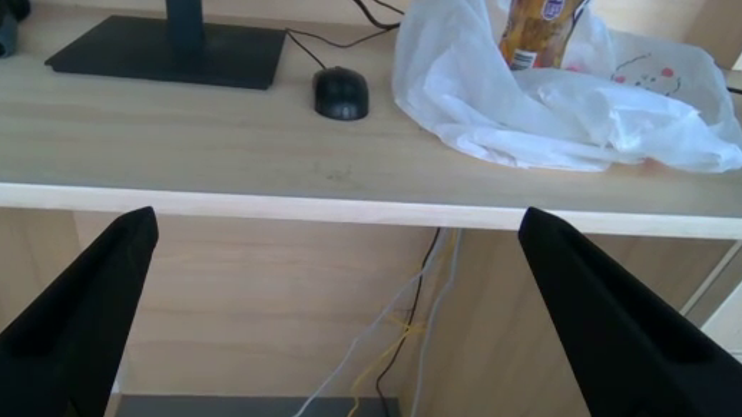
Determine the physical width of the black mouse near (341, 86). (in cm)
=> about 4.9 centimeters
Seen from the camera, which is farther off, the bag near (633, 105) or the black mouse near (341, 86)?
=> the black mouse
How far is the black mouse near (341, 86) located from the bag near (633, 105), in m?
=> about 0.220 meters
